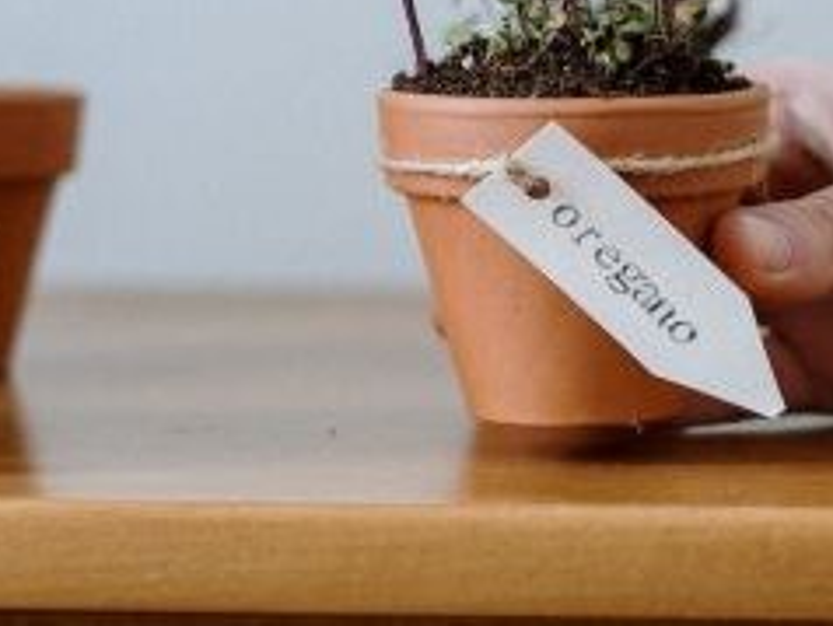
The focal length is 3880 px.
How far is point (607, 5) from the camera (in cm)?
88.3
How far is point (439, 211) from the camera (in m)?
0.863
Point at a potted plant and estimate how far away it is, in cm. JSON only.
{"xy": [561, 33], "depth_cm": 87.2}
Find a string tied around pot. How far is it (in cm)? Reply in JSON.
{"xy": [610, 162], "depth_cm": 84.7}
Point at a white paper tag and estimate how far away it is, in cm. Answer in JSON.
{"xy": [631, 271], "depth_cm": 84.5}
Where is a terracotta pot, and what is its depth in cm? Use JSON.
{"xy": [516, 299], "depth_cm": 85.4}
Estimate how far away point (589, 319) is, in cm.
85.1
